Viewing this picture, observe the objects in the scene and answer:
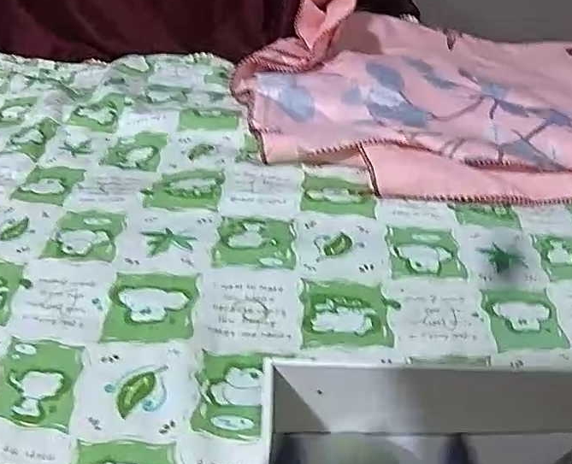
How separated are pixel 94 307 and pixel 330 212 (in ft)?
0.473

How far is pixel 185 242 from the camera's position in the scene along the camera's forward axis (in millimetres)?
279

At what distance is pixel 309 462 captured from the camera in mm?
183

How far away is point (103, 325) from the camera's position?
0.763 feet

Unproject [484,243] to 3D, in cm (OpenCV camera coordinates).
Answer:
(11.8, 0.5, 29.9)

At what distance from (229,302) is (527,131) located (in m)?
0.289

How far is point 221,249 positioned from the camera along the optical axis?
27.6 cm

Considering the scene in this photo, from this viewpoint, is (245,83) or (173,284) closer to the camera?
(173,284)

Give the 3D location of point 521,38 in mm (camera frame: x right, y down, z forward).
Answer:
(322, -292, 669)

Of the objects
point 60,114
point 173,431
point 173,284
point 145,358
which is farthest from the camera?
point 60,114

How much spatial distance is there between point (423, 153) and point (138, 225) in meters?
0.184

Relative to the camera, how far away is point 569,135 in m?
0.383

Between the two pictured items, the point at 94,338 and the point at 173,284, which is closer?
the point at 94,338

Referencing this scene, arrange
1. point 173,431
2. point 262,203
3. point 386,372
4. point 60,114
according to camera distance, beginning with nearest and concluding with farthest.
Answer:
point 386,372
point 173,431
point 262,203
point 60,114

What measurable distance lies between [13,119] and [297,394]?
1.152 feet

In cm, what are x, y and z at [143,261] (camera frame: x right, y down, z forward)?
(-7.4, 1.3, 26.7)

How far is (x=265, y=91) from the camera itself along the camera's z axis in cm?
40.6

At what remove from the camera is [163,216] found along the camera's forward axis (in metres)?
0.297

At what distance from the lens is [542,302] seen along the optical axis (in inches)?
10.36

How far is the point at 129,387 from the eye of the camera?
0.677ft

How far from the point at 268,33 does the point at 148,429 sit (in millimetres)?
386

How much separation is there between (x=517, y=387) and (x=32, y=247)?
25.4cm

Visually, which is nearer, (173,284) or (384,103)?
(173,284)
